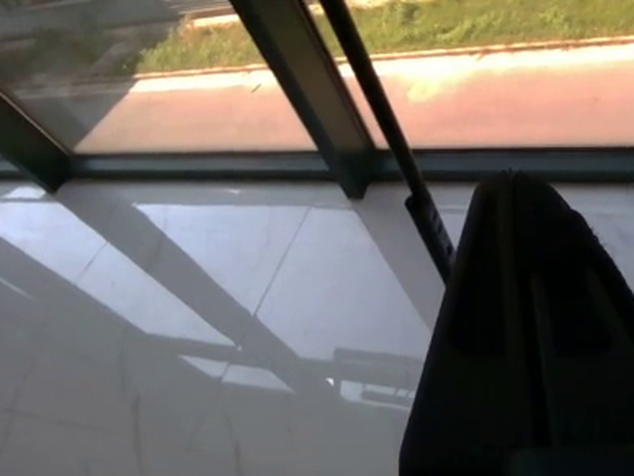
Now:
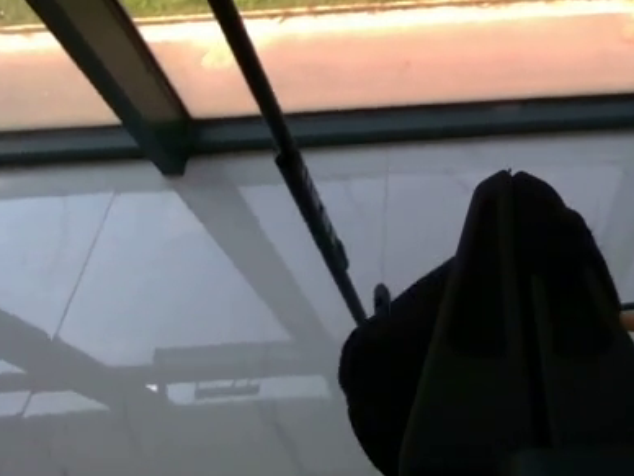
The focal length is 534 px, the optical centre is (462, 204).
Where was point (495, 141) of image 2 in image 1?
out of view
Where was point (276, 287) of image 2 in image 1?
[434, 304]
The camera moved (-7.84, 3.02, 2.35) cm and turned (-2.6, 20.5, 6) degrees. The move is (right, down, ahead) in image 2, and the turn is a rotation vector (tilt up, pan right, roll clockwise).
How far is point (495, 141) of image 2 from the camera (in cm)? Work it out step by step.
Match in image 1: out of view, so can't triangulate
Depth: about 120.7 cm
